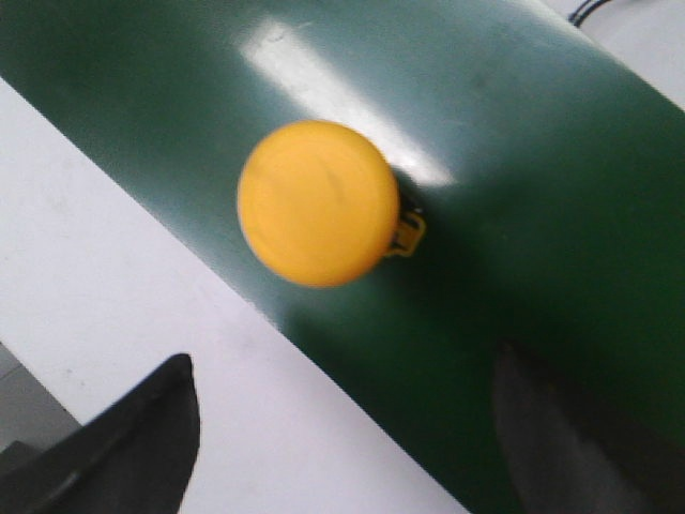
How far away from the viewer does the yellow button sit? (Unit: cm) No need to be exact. 10 cm.
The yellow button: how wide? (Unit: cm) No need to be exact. 3 cm.
